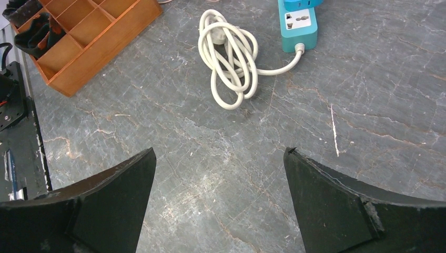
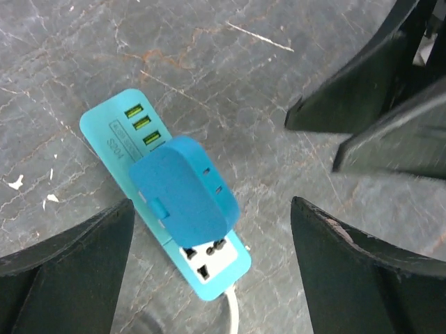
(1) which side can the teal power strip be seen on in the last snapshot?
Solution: Left.
